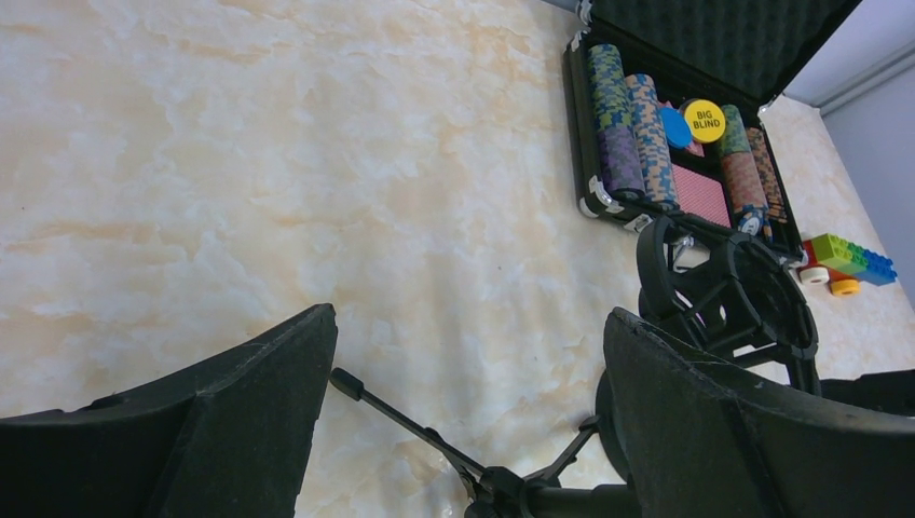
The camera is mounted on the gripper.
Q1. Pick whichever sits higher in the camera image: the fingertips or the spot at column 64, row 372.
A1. the fingertips

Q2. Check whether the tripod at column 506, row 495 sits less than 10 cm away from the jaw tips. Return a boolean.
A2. false

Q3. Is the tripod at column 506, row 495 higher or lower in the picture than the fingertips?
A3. lower

